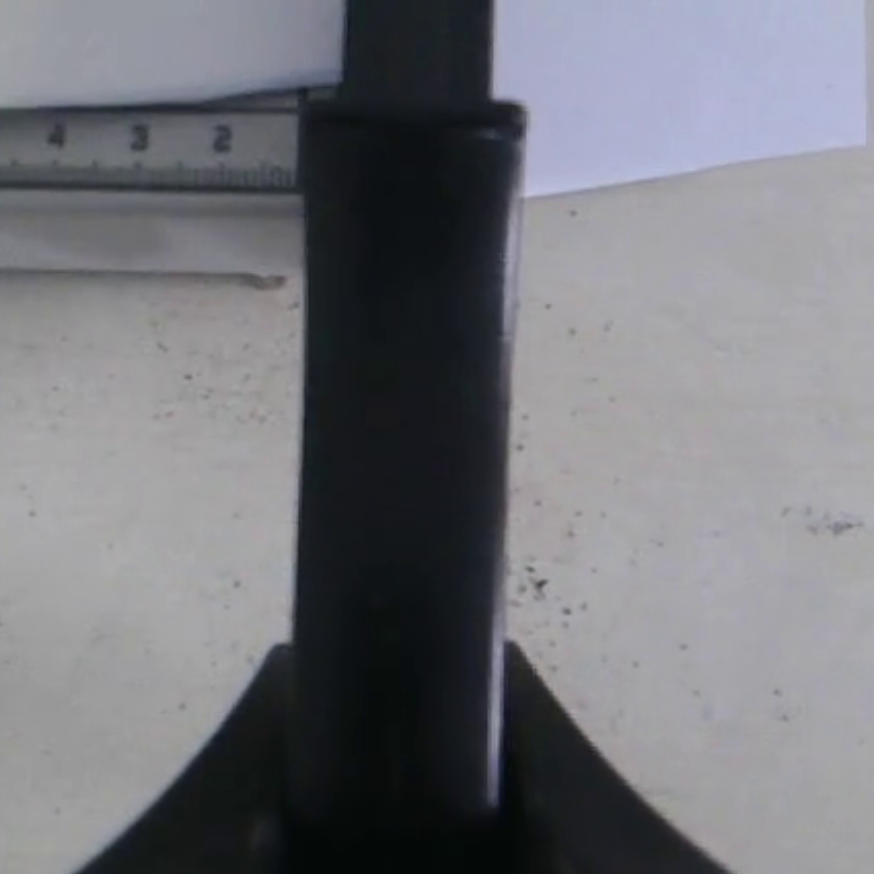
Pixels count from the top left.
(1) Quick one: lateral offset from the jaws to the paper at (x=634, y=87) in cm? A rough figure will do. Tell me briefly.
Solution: Something like 4 cm to the right.
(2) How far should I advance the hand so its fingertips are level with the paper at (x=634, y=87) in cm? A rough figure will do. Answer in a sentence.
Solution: The paper at (x=634, y=87) is 6 cm ahead.
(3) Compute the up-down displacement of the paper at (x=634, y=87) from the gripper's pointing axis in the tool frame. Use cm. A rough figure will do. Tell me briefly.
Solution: Looks like 7 cm up.
